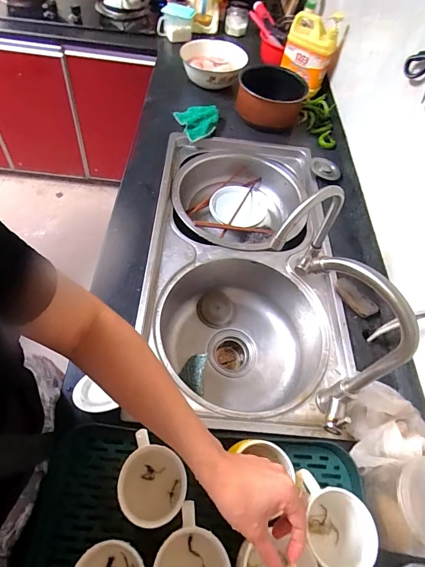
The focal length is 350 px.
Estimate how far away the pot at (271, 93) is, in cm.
106.5
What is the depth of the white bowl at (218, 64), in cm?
117.8
